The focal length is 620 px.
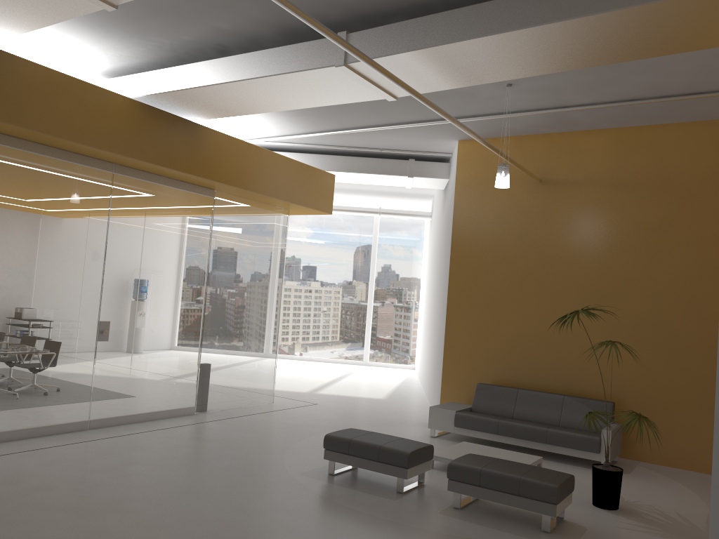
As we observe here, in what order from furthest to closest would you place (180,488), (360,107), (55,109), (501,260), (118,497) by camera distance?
(501,260)
(360,107)
(55,109)
(180,488)
(118,497)

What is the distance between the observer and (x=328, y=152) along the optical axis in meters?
11.5

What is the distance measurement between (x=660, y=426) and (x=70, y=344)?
7.44 meters

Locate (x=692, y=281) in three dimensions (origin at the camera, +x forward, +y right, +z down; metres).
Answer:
(8.02, 4.29, 0.16)

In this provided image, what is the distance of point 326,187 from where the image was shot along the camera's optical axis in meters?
10.7

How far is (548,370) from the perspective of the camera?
351 inches

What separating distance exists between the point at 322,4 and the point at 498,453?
526cm

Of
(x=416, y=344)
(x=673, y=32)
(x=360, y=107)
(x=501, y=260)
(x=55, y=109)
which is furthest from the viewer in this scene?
(x=416, y=344)

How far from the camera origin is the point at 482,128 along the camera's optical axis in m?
9.23

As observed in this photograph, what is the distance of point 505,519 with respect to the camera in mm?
5451

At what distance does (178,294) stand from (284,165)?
2593 mm

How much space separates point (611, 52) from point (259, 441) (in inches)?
224

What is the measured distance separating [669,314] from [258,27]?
6.18 m

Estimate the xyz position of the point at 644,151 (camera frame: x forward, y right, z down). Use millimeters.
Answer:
(8464, 3870, -1608)

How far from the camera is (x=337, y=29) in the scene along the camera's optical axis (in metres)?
6.24

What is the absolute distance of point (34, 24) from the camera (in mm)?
5706

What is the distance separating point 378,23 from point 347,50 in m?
1.35

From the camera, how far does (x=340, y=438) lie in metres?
6.36

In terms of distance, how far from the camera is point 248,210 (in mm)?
9786

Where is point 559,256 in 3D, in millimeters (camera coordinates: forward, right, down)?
(8955, 2873, -187)

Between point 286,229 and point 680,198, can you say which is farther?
point 286,229

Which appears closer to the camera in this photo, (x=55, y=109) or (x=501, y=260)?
(x=55, y=109)

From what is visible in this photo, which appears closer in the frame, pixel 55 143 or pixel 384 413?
pixel 55 143
